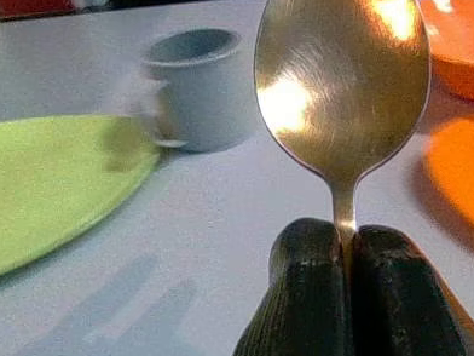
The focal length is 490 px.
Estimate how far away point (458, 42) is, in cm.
46.8
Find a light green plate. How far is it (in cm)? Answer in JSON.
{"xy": [7, 190], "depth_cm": 37.4}
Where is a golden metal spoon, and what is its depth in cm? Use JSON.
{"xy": [341, 61], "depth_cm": 11.3}
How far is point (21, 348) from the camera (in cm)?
25.5
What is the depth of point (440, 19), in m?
0.466
